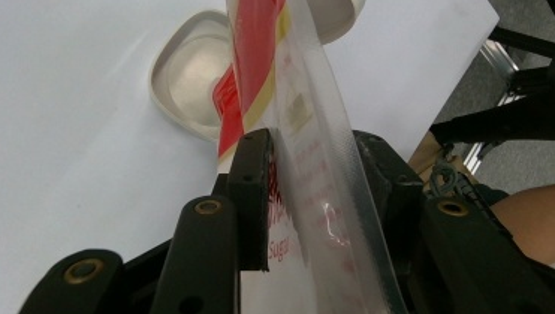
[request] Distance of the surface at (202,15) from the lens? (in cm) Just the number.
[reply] 20.0
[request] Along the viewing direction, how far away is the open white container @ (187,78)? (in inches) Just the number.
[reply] 8.7
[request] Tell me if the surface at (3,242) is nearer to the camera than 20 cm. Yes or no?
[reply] No.
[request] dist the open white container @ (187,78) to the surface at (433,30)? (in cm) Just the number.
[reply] 30.9
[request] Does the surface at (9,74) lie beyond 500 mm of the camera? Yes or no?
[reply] No.
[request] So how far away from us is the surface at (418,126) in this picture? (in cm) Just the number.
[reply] 38.8
